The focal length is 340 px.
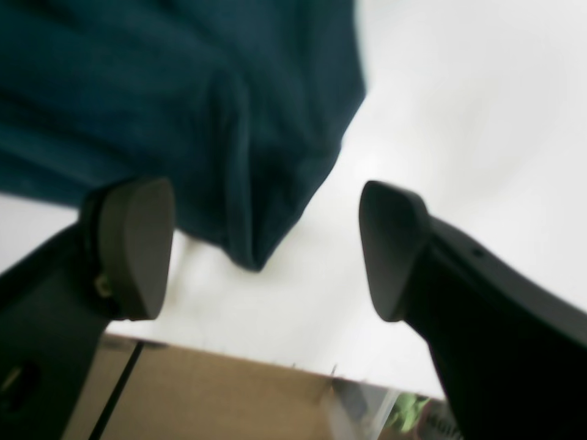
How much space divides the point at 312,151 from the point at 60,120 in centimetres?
12.8

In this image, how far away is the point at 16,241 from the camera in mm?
180

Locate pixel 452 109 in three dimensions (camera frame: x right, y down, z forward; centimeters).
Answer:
(8.3, -5.9, 18.6)

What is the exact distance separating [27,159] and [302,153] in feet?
0.468

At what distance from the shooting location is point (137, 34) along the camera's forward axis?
149 millimetres

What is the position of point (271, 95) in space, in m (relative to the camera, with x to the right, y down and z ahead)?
(-0.011, -0.061, 0.164)

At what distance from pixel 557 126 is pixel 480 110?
0.047 m

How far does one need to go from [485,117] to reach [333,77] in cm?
8.7

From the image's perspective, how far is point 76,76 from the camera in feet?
0.495

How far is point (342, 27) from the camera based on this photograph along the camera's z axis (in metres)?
0.165

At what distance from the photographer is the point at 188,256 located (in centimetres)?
19.0

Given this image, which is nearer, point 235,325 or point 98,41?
point 98,41

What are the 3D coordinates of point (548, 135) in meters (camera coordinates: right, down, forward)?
(0.141, -0.047, 0.198)

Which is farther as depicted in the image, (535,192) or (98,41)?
(535,192)

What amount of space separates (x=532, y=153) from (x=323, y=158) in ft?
0.395

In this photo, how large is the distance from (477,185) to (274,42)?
0.138m

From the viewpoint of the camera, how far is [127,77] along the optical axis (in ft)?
0.508

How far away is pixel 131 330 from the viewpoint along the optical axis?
0.200 meters

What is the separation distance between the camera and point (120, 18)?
0.479 ft

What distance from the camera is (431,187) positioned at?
19.7 centimetres
